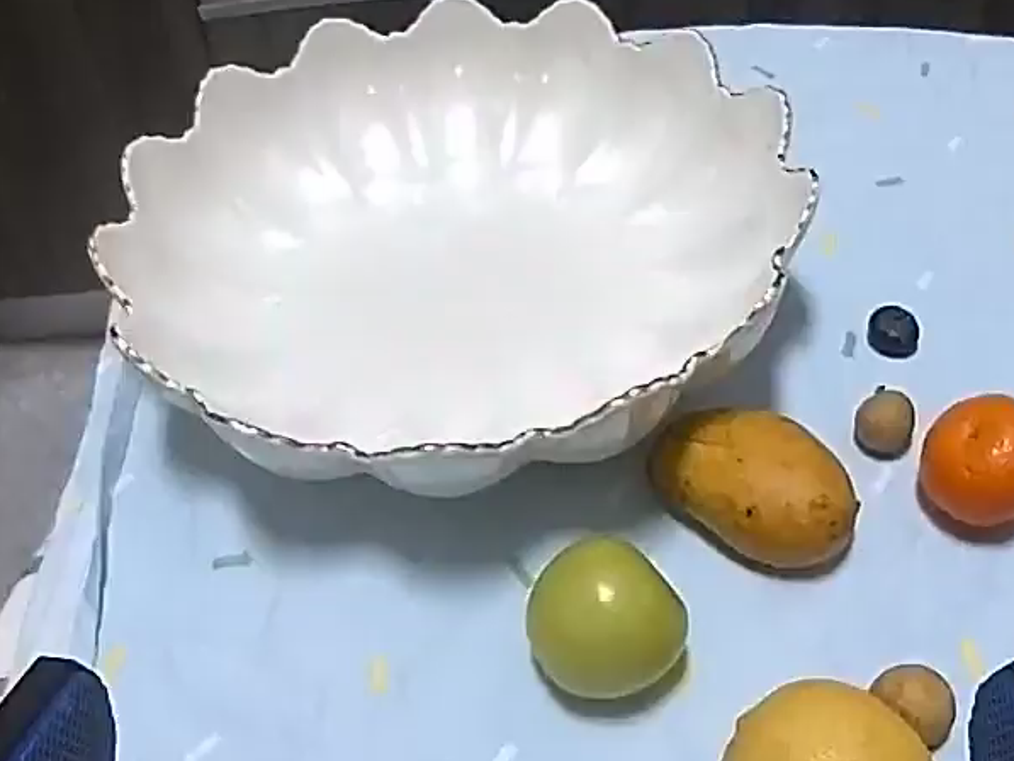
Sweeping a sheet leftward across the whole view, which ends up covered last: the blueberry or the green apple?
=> the green apple
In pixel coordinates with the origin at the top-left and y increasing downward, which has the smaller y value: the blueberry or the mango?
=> the blueberry
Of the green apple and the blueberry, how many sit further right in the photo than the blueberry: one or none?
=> none
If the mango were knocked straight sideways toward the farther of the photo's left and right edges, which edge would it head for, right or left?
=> left
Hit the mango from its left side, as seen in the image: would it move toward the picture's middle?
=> no
